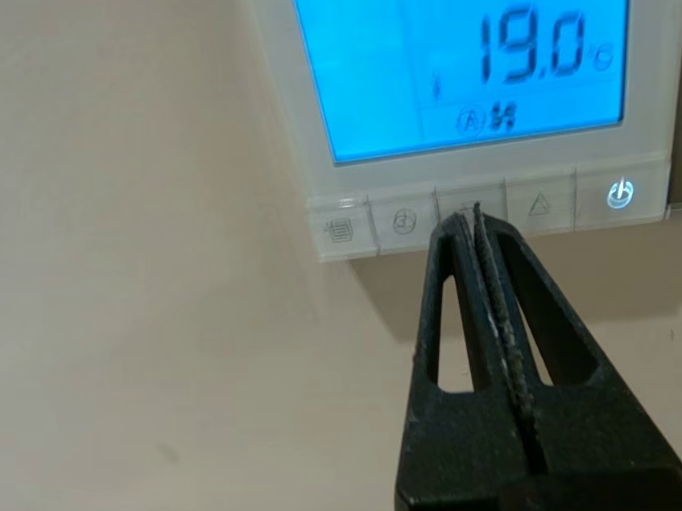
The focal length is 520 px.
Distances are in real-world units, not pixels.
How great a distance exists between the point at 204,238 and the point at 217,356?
0.144ft

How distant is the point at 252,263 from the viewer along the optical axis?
15.4 cm

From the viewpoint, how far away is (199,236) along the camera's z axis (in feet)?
0.498

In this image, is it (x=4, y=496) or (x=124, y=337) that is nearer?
(x=124, y=337)

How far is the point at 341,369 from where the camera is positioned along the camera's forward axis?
17.0 cm

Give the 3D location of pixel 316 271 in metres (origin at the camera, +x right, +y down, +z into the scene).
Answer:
(-0.007, 0.005, 0.152)

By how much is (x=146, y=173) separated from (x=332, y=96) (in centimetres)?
6.2

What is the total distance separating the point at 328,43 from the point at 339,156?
0.023 metres

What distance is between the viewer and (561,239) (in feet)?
0.444

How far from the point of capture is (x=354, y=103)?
0.357 ft

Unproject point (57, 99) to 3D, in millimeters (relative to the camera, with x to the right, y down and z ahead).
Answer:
(-69, -39, 137)

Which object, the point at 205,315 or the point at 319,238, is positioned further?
the point at 205,315

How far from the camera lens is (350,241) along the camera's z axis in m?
0.125

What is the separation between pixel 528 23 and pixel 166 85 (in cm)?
8.5

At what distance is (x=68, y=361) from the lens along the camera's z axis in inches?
7.28

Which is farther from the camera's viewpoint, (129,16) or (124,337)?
(124,337)

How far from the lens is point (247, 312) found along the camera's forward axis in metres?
0.163

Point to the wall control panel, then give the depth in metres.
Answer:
[483, 181], 0.112 metres
